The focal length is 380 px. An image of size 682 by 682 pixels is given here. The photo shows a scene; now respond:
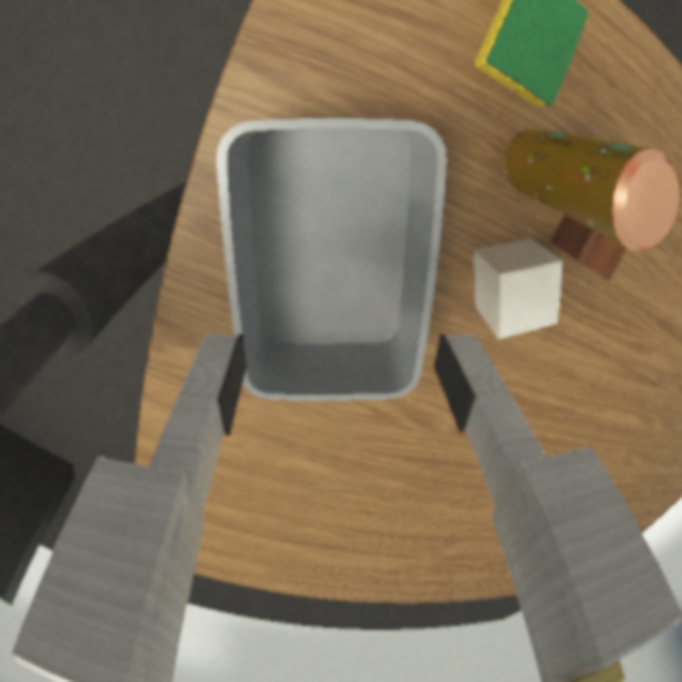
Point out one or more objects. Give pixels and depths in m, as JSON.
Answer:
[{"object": "cube", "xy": [517, 287], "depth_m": 0.246}, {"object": "bin", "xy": [332, 252], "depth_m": 0.277}, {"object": "can", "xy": [597, 183], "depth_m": 0.147}, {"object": "sponge", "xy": [533, 37], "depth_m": 0.172}]

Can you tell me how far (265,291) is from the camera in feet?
0.96

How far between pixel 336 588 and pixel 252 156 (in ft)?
2.50

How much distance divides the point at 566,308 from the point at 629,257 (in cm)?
8.9

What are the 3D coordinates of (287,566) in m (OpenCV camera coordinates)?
(-0.084, 0.400, 0.585)

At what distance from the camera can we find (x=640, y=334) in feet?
1.15

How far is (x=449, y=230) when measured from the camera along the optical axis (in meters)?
0.27

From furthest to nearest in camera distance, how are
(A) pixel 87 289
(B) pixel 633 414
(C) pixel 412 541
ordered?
1. (C) pixel 412 541
2. (B) pixel 633 414
3. (A) pixel 87 289

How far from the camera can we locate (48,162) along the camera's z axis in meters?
0.92

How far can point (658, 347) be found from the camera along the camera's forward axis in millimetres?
364

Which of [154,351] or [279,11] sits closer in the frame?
[279,11]

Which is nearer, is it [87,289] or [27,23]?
[87,289]

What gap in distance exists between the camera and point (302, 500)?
45.9 centimetres

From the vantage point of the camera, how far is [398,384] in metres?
0.28

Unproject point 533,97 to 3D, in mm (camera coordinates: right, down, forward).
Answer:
(140, -163, 203)

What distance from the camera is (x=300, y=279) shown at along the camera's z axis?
0.945 ft

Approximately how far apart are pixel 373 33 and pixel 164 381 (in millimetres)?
352

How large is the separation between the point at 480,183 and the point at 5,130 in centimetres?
155.8
